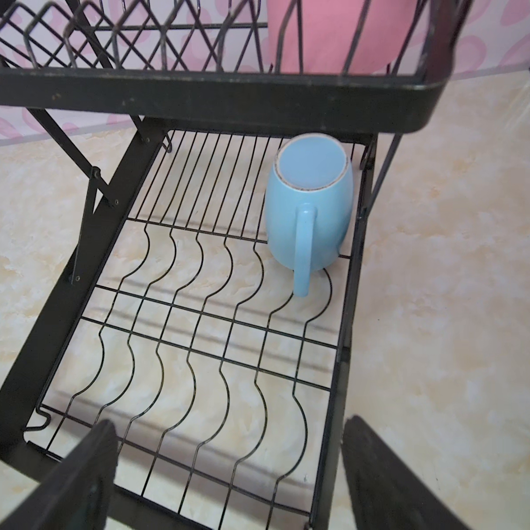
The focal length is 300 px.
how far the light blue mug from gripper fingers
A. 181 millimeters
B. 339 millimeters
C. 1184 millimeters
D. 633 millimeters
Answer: A
